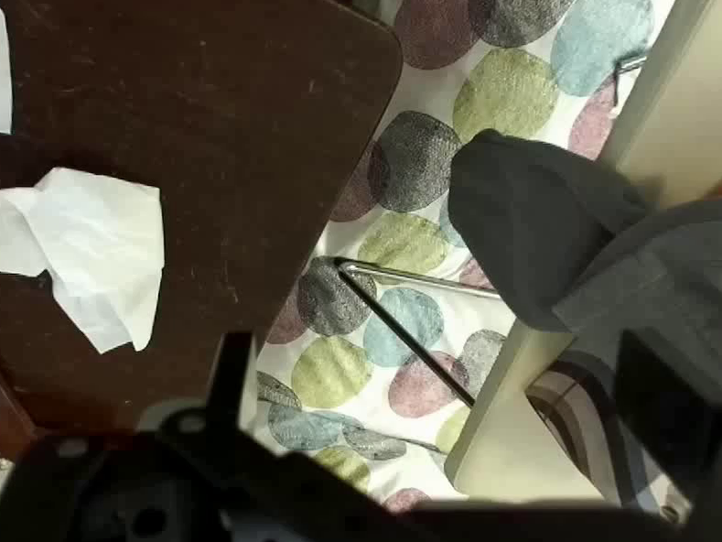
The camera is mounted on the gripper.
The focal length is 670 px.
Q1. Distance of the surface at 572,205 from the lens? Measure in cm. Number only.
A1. 48.4

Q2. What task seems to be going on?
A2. The robot may be picking up or clearing crumpled white tissues from a dark brown surface.

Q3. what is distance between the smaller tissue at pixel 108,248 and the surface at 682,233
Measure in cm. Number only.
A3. 37.9

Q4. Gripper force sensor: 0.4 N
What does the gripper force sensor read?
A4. The gripper force sensor reads 0.4 N.

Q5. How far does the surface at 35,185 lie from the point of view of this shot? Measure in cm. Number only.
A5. 47.5

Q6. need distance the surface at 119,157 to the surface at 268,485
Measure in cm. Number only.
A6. 43.3

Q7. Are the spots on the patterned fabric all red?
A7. No, the spots are several colours, including green, blue, pink and grey.

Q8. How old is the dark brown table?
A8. Can't tell from the photo.

